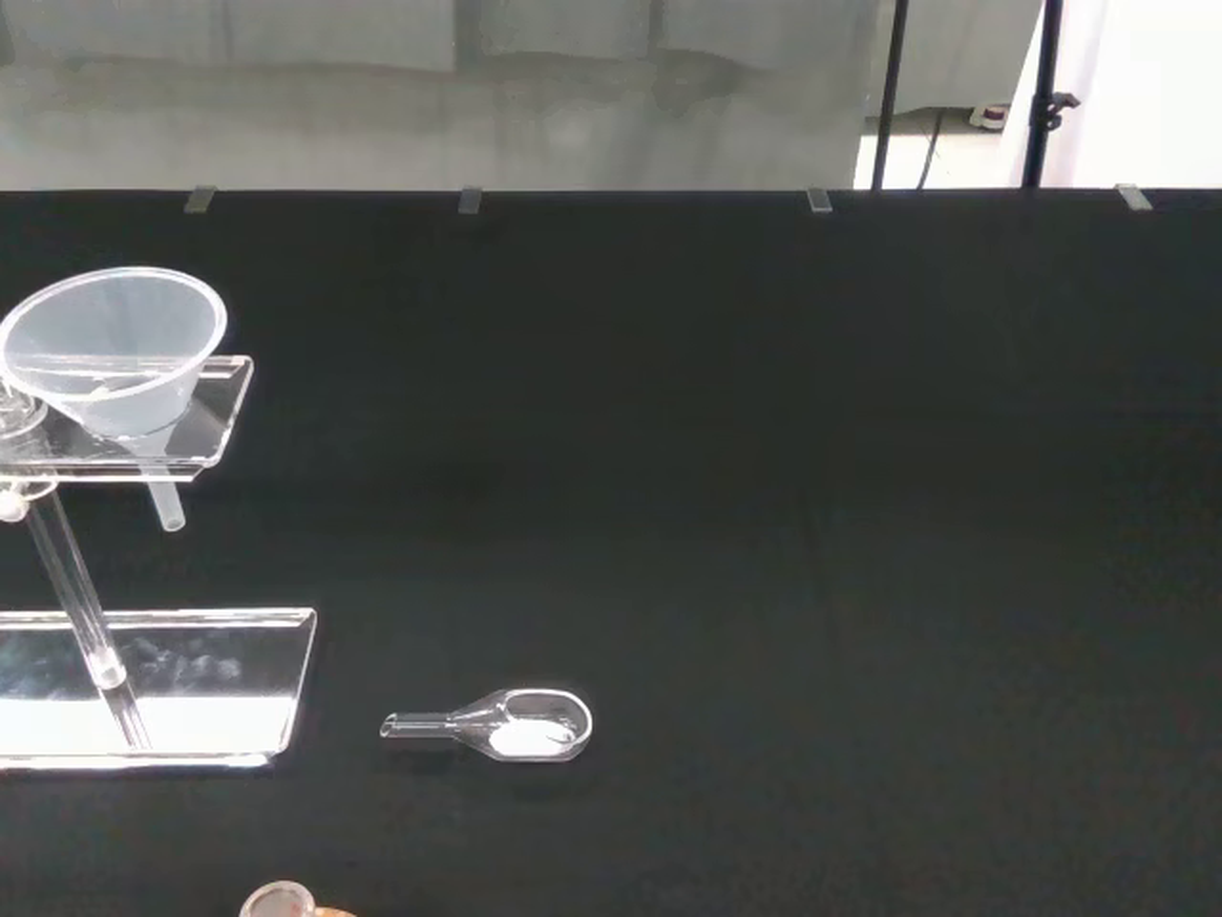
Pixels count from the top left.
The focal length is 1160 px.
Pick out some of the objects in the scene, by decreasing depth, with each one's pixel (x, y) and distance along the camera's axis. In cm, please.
1. black metal pole: [1043, 98]; 134.8 cm
2. clear acrylic stand: [84, 686]; 61.9 cm
3. clear plastic funnel: [522, 725]; 59.7 cm
4. clear plastic funnel: [119, 352]; 52.0 cm

